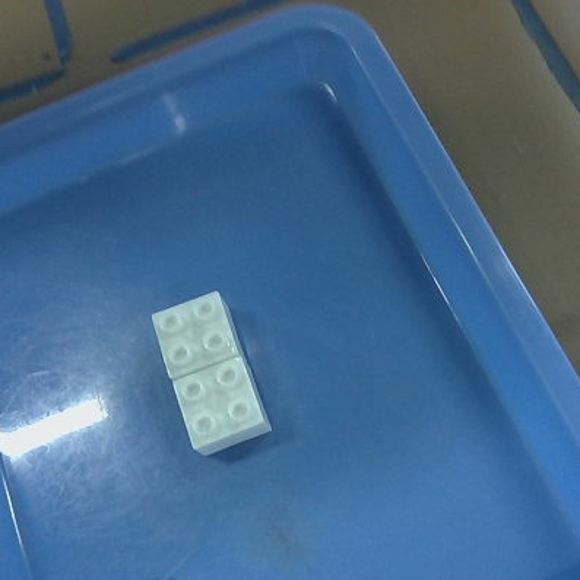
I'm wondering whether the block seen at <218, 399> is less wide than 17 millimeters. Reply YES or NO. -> NO
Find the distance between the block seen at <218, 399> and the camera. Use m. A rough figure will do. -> 0.28 meters
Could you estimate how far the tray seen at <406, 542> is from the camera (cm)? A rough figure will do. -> 28 centimeters
